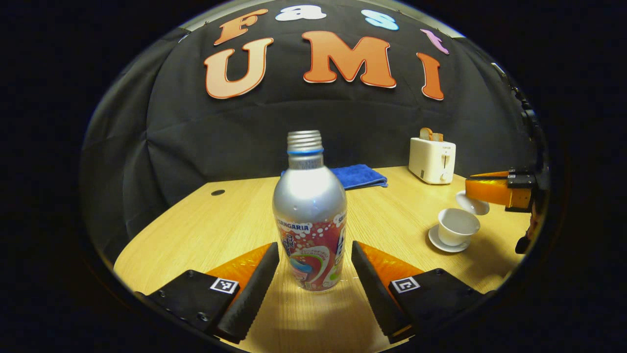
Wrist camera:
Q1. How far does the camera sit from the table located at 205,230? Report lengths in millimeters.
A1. Approximately 265 millimeters.

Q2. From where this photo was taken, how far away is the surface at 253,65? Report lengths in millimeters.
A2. 380 millimeters, roughly.

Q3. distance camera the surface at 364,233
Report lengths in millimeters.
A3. Somewhere near 241 millimeters.

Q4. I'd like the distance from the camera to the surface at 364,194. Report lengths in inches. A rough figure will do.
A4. About 16 inches from the camera.

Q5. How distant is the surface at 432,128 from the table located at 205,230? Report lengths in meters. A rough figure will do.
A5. Just about 0.85 meters.

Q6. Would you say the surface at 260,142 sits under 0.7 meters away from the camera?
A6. Yes.

